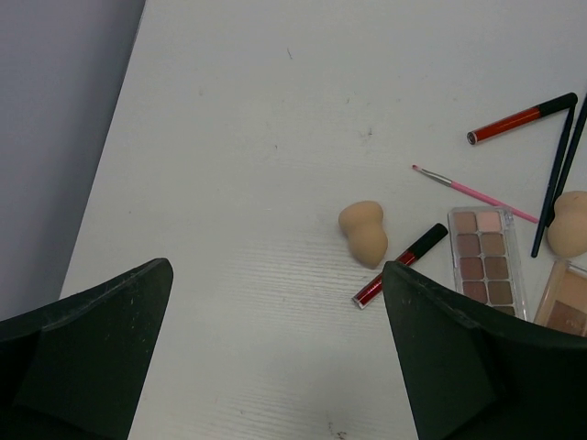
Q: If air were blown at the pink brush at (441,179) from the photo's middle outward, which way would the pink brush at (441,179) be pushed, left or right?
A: right
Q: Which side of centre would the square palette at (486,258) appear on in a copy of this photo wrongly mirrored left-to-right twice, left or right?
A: right
